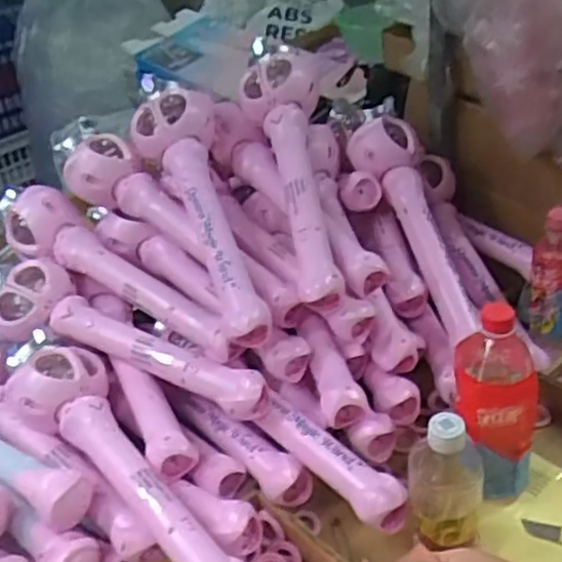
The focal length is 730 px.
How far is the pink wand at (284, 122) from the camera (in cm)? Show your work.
Opposite edges: (279, 48), (311, 304)
Real span ≈ 30.0 cm
Span in pixels = √((311 - 279)² + (304 - 48)²) = 258 px
Depth = focal length × real span / span in pixels = 730 × 30.0 / 258 = 84.9 cm
